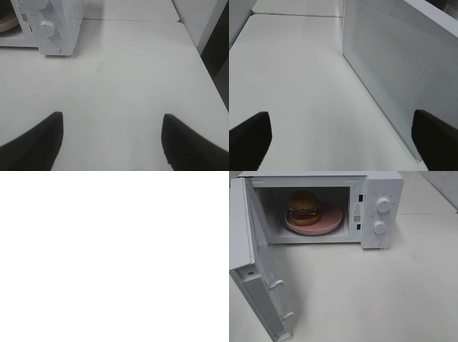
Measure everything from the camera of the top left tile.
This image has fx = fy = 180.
Which one is deeper in the image, point (32, 117) or point (202, 39)?
=> Point (202, 39)
Camera-to-pink plate at (7, 23) range, in cm?
=> 49.6 centimeters
Of point (176, 46) and point (140, 110), which has the smaller depth?
=> Point (140, 110)
How far back from the lens is point (193, 135), in cm?
=> 9.3 centimeters
For the log: distance between point (202, 39) and point (140, 110), in cm?
=> 34.2 centimeters
